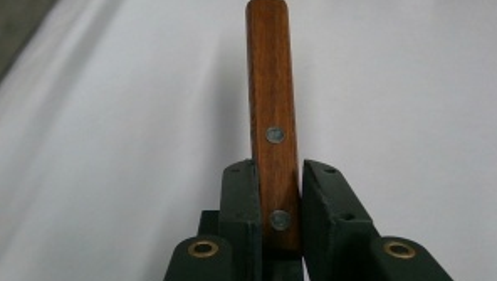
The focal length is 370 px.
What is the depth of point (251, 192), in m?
0.083
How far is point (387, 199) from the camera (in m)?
0.149
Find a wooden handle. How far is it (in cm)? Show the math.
Location: (274, 157)
Opposite edges: (250, 127), (294, 125)
Size in the image = √((294 - 250)² + (127 - 125)²) = 44 px
Actual size ≈ 1.2 cm
Depth = focal length · actual size / size in the image = 370 · 1.2 / 44 = 10.1 cm
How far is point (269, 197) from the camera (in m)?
0.092
